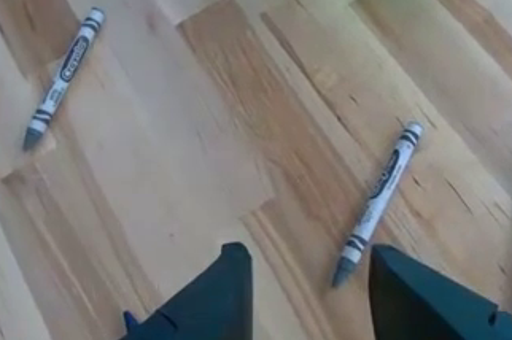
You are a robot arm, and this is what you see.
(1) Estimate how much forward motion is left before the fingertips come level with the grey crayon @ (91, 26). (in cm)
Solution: 21 cm.
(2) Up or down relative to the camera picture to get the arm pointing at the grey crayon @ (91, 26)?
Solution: Up.
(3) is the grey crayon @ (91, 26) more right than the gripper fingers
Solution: No.
